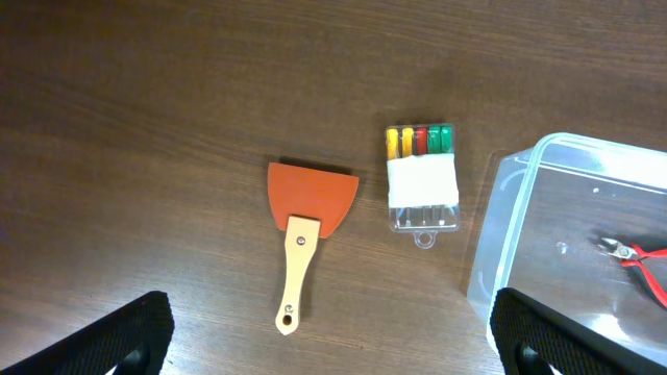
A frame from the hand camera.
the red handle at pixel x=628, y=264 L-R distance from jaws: right 306 millimeters
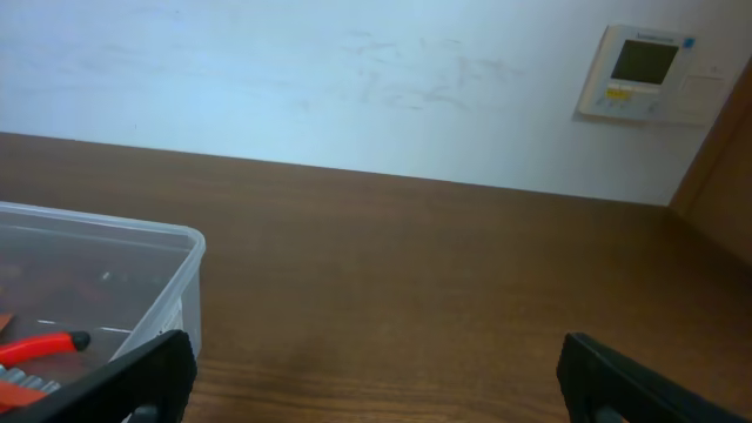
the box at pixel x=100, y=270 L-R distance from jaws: left 195 millimeters
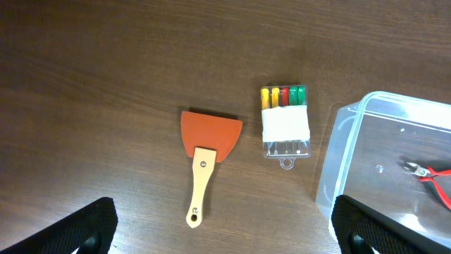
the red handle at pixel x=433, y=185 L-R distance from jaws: right 318 millimeters
